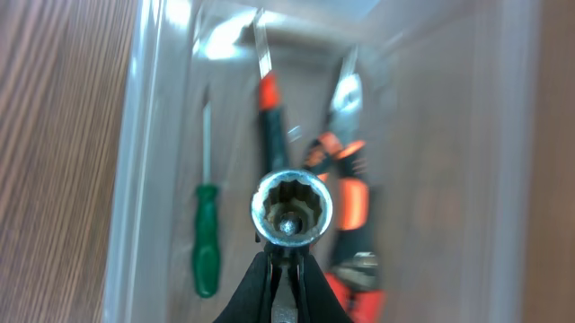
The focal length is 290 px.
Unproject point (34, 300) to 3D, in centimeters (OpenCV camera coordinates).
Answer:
(-15.3, 8.5, 17.6)

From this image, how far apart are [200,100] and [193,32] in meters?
0.048

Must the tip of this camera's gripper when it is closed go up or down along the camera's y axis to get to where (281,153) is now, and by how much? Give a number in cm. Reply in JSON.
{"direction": "up", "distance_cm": 4.0}

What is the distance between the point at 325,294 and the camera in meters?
0.066

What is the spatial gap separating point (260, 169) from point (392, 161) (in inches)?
4.50

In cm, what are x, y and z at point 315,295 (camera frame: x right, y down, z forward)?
(0.7, 3.0, 6.5)

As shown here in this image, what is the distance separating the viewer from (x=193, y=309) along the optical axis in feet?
0.663

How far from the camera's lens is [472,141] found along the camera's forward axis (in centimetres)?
27.4

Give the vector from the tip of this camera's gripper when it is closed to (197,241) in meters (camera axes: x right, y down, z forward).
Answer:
(-0.059, 0.020, 0.103)

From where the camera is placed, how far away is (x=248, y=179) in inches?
8.42

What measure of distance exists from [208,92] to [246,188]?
0.242ft

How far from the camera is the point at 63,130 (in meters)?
0.181

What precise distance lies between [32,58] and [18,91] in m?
0.022

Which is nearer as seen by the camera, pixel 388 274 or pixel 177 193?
pixel 177 193

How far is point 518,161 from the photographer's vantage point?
291mm

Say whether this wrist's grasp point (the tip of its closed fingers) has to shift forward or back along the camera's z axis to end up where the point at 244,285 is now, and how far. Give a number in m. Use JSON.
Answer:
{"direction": "back", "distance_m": 0.025}

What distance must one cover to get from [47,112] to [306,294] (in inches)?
7.85

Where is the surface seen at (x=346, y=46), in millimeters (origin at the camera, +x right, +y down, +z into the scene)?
(50, -94, 238)

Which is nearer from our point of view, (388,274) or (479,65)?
(388,274)

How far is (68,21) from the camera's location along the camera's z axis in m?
0.183

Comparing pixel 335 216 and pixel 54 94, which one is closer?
pixel 54 94

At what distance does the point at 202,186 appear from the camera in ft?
0.665

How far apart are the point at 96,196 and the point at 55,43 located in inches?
3.92

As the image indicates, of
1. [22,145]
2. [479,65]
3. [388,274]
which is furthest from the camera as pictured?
[479,65]

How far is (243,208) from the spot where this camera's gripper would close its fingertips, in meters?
0.121

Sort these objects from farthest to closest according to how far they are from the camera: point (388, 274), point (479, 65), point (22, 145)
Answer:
point (479, 65), point (388, 274), point (22, 145)

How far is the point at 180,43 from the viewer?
201mm
